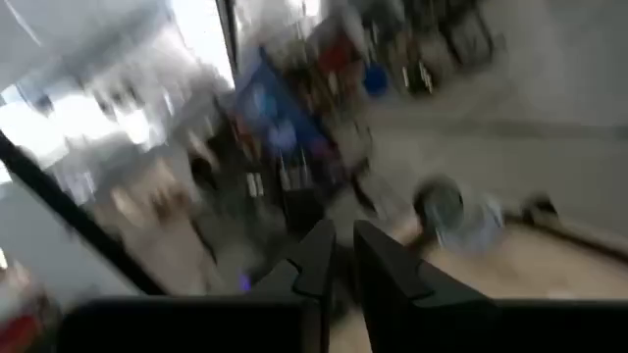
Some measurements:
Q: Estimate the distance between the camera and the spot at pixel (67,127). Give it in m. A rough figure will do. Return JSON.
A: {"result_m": 2.7}
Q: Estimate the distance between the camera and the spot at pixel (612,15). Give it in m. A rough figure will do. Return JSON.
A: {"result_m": 2.8}
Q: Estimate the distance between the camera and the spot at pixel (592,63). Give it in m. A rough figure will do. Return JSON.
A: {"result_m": 2.7}
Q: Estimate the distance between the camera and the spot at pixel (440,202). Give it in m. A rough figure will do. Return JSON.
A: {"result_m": 0.7}
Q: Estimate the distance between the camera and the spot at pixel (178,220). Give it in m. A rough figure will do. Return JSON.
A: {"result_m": 3.0}
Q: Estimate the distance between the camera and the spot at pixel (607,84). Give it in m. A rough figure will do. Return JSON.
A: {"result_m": 2.4}
